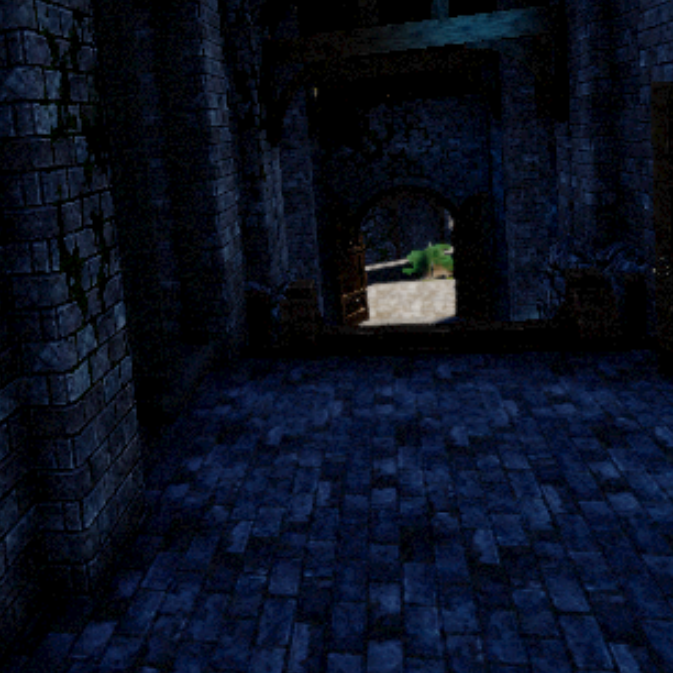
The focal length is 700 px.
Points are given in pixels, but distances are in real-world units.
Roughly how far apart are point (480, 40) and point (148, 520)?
8.50 metres

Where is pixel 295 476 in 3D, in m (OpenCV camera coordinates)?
(-0.34, 0.99, 5.52)

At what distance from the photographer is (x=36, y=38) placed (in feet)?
11.0

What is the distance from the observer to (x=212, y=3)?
7257mm

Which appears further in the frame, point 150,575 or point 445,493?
point 445,493

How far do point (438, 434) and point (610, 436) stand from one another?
126cm

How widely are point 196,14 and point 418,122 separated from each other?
12.9 metres

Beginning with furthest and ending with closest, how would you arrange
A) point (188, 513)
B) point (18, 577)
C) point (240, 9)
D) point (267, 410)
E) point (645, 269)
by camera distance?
1. point (240, 9)
2. point (645, 269)
3. point (267, 410)
4. point (188, 513)
5. point (18, 577)

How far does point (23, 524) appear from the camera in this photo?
12.8 feet

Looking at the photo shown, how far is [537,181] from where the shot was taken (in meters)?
16.0

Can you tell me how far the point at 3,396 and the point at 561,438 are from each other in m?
4.21

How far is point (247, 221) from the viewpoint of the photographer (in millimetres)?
10248

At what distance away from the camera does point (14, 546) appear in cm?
380

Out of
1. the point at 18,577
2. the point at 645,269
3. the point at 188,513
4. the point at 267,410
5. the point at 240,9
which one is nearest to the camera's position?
the point at 18,577

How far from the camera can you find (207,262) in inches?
294

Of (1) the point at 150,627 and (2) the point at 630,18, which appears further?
(2) the point at 630,18

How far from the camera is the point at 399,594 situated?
4241 millimetres

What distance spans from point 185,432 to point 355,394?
5.48 feet

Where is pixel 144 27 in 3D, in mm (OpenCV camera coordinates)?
(-1749, -2826, 5888)

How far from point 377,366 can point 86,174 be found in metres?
4.38

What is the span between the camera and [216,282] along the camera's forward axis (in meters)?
7.53

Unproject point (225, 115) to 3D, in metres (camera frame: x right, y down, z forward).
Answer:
(-1.29, -2.57, 7.77)

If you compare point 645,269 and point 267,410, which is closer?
point 267,410
